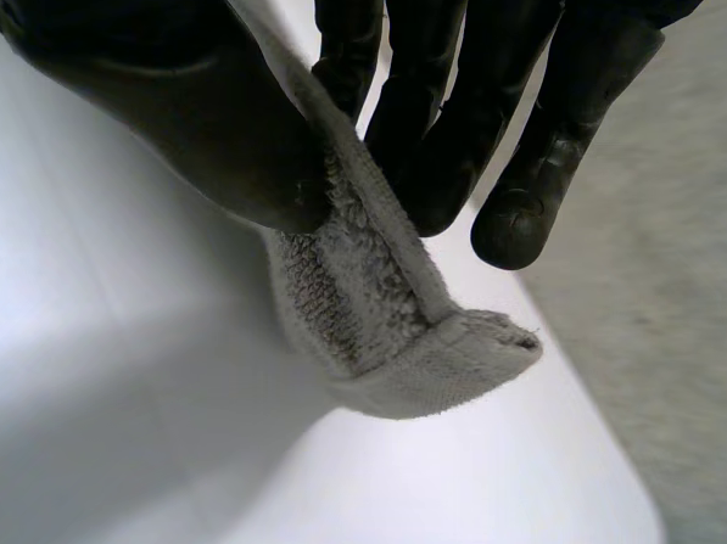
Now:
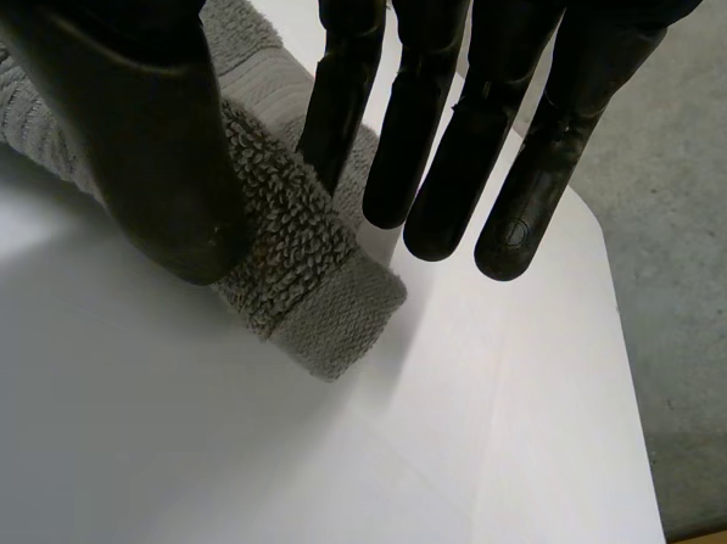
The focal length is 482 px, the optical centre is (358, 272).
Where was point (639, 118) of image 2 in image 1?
[726, 449]
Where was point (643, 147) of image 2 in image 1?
[725, 477]
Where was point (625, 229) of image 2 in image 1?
out of view
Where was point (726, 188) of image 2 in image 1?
out of view
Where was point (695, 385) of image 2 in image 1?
out of view
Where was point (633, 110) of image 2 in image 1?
[720, 439]
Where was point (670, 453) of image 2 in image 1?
out of view
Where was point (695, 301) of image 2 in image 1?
out of view
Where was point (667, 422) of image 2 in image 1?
out of view
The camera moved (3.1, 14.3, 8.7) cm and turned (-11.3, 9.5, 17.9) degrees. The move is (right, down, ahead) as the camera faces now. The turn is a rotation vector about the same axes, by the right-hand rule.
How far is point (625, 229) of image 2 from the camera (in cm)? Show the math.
Same point in image 1: out of view, so can't triangulate
Depth: about 61.9 cm
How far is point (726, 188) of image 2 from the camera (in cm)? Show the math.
Same point in image 1: out of view, so can't triangulate
Depth: about 55.8 cm
